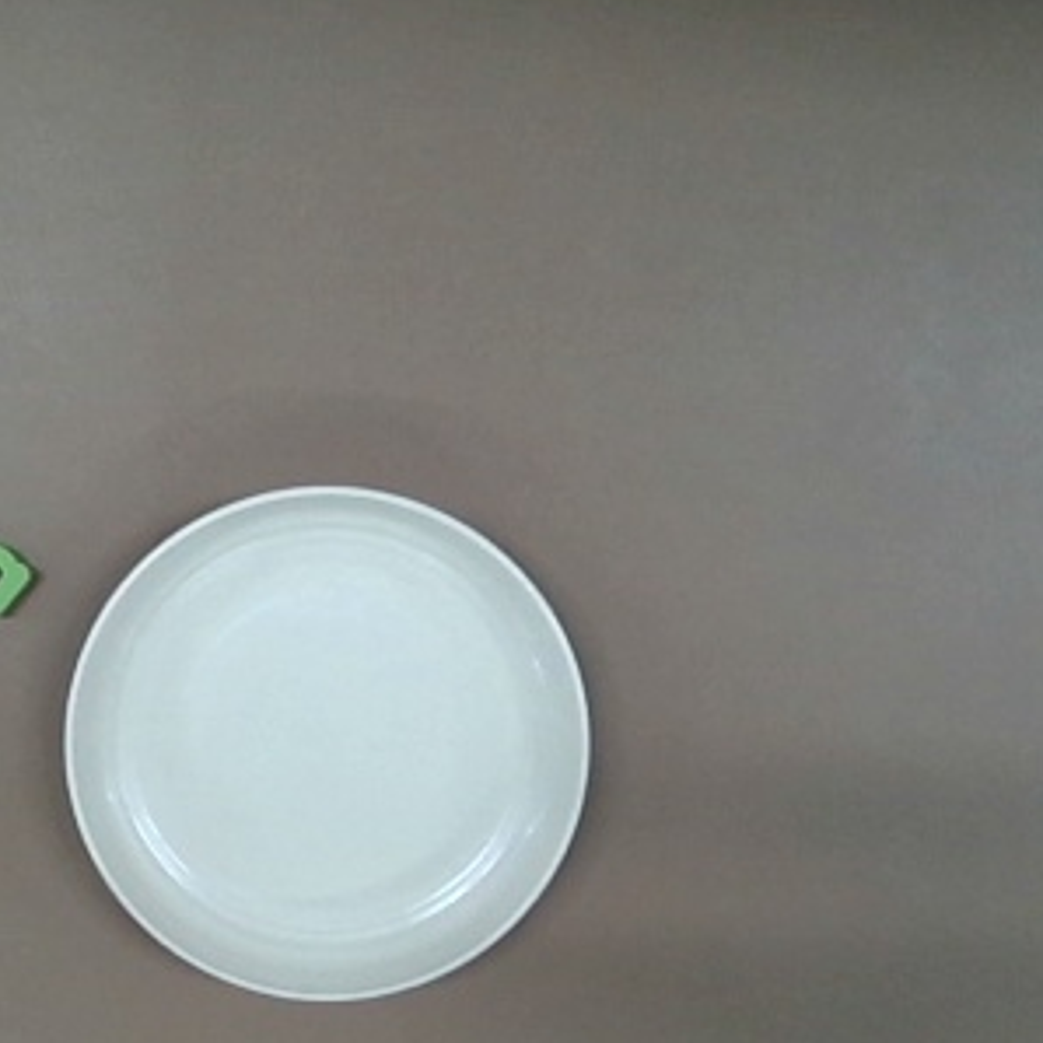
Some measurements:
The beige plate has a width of 200 millimeters.
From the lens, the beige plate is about 531 millimeters away.
